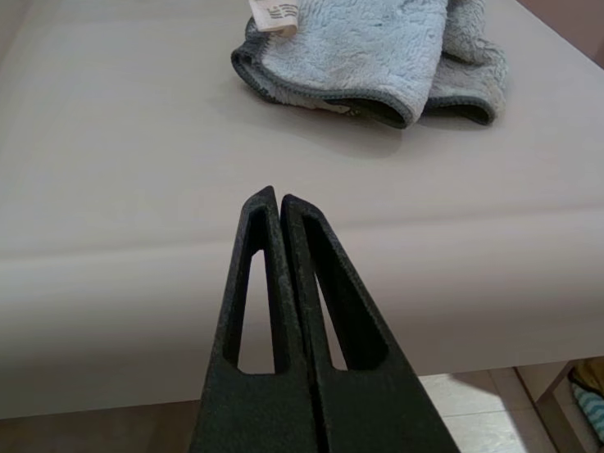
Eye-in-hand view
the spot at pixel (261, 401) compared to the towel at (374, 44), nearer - the spot at pixel (261, 401)
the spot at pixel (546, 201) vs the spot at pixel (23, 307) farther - the spot at pixel (546, 201)
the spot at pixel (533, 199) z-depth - 250 millimeters
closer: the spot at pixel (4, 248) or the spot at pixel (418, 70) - the spot at pixel (4, 248)
